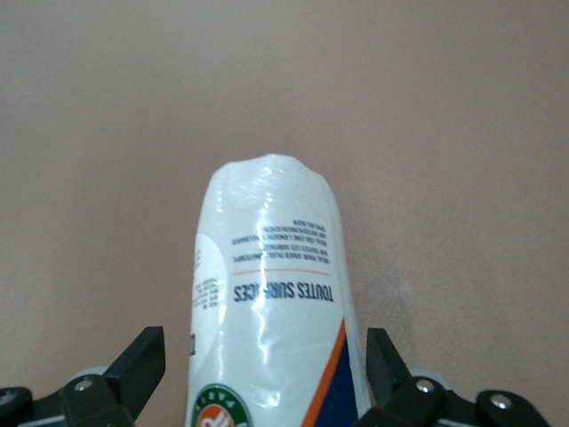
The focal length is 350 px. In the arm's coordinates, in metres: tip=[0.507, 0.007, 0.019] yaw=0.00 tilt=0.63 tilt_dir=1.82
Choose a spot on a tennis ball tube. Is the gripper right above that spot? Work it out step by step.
Tennis ball tube: pixel (271, 302)
Where the gripper would land: (265, 347)
Offset right in the image ≈ 0.013 m
Offset up in the image ≈ 0.009 m
Image right, in the arm's axes = (cos(yaw), sin(yaw)) = (cos(0.00), sin(0.00)) = (1.000, 0.000)
Image up, in the arm's axes = (-sin(yaw), cos(yaw)) = (0.000, 1.000)
Move = offset right × image right + offset up × image up = 0.013 × (1.000, 0.000) + 0.009 × (0.000, 1.000) = (0.013, 0.009) m
Goal = tip + move = (0.507, 0.007) + (0.013, 0.009) = (0.520, 0.016) m
Distance to move = √(0.013² + 0.009²) = 0.016 m
Lined up (within 0.02 m)? 0.016 < 0.02, so yes
